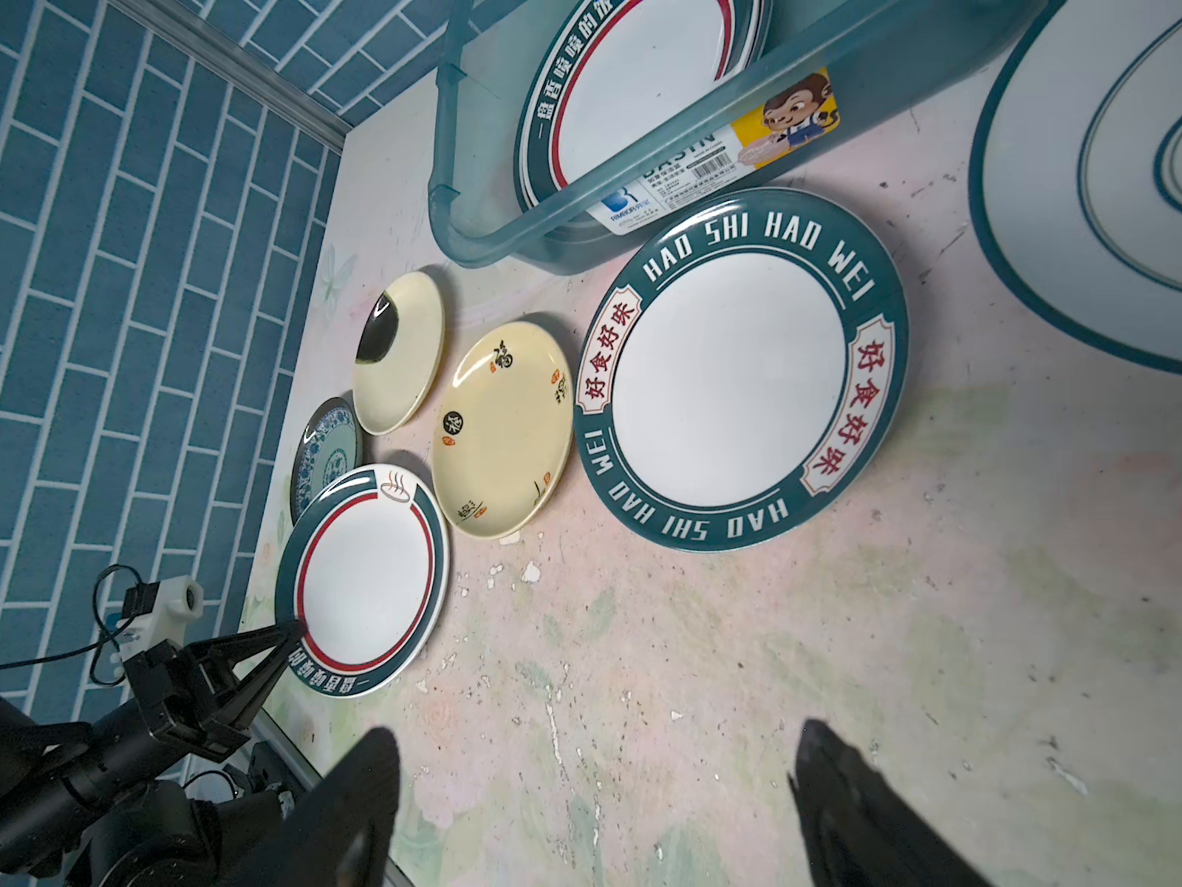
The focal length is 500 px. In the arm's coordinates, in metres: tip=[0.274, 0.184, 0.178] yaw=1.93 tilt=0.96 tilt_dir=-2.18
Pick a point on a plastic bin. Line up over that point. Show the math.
Plastic bin: at (893, 50)
Spot straight below the gripper: (825, 671)
Error right in the picture ≈ 0.066 m
Error up in the picture ≈ 0.228 m
Picture right, in the arm's axes = (cos(yaw), sin(yaw)) = (cos(1.93), sin(1.93)) = (-0.352, 0.936)
Picture up, in the arm's axes = (-sin(yaw), cos(yaw)) = (-0.936, -0.352)
Move = error right · picture right + error up · picture up = 0.066 · (-0.352, 0.936) + 0.228 · (-0.936, -0.352) = (-0.237, -0.018) m
Target = tip + move = (0.274, 0.184) + (-0.237, -0.018) = (0.037, 0.166) m
Length of the move = √((-0.237)² + (-0.018)²) = 0.238 m
Lined up before moving (within 0.02 m)? 0.238 ≥ 0.02, so no
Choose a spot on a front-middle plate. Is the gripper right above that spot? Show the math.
Front-middle plate: at (745, 340)
Spot straight below the gripper: (825, 671)
Error right in the picture ≈ -0.021 m
Error up in the picture ≈ 0.157 m
Picture right, in the arm's axes = (cos(yaw), sin(yaw)) = (cos(1.93), sin(1.93)) = (-0.352, 0.936)
Picture up, in the arm's axes = (-sin(yaw), cos(yaw)) = (-0.936, -0.352)
Move = error right · picture right + error up · picture up = -0.021 · (-0.352, 0.936) + 0.157 · (-0.936, -0.352) = (-0.140, -0.075) m
Target = tip + move = (0.274, 0.184) + (-0.140, -0.075) = (0.134, 0.109) m
Length of the move = √((-0.140)² + (-0.075)²) = 0.159 m
Lined up (within 0.02 m)? 0.159 ≥ 0.02, so no
